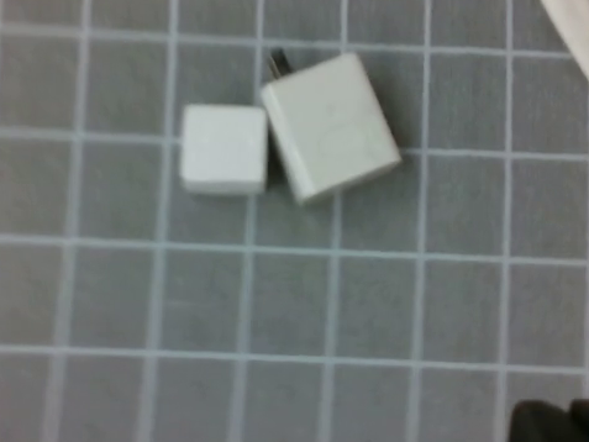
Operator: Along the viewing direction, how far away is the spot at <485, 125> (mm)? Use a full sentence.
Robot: The spot at <485, 125> appears at a camera distance of 356 mm.
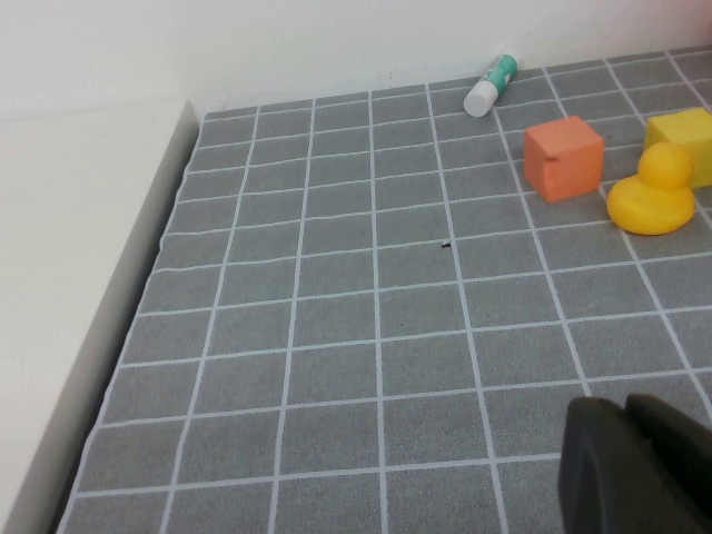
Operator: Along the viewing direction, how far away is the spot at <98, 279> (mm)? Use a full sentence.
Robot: The spot at <98, 279> appears at a camera distance of 458 mm.
